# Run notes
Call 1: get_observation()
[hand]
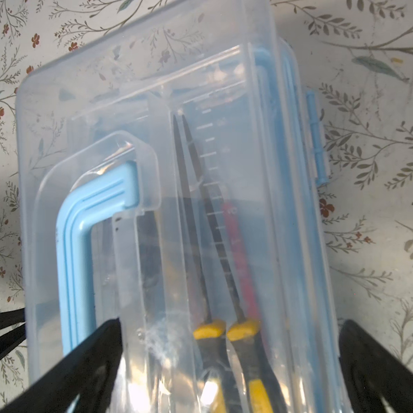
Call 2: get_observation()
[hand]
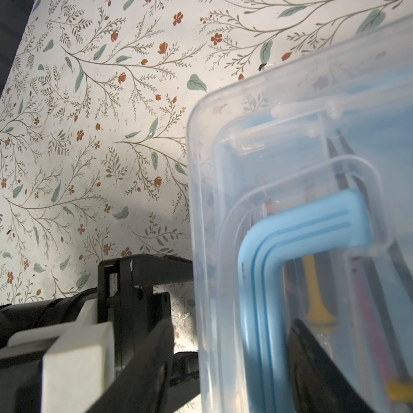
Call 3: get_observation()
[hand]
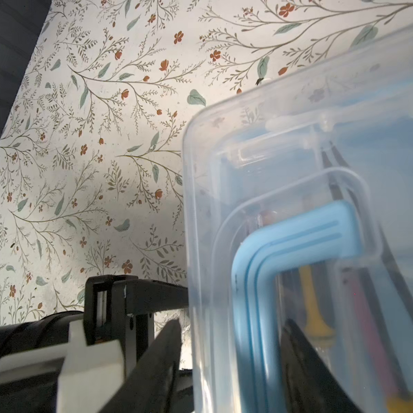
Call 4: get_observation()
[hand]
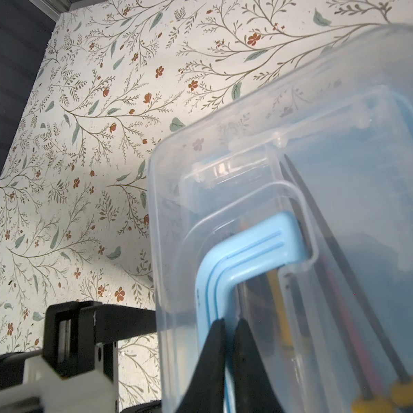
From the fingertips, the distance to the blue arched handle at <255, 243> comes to 0.036 metres.
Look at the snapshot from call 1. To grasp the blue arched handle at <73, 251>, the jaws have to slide left.
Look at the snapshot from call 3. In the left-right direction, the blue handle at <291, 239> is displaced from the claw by 0.025 metres to the right.
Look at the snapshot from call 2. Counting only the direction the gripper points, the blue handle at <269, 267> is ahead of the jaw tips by 0.013 metres.
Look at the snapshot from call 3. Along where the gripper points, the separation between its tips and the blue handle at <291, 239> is 0.014 metres.
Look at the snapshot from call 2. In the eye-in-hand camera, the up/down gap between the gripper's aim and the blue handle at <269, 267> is 0.020 metres up.
